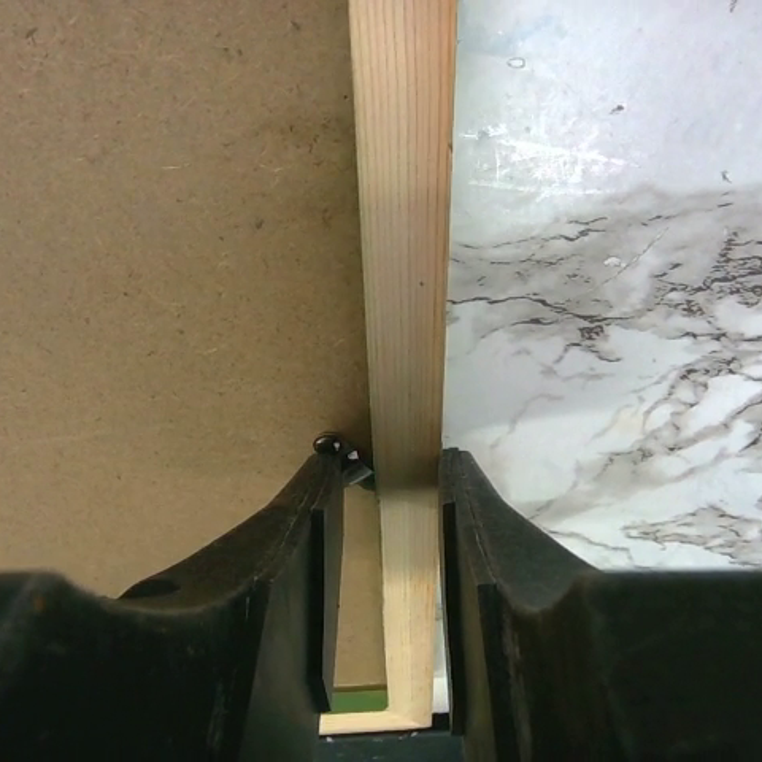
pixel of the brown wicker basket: Not visible
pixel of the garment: Not found
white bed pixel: Can't see any white bed
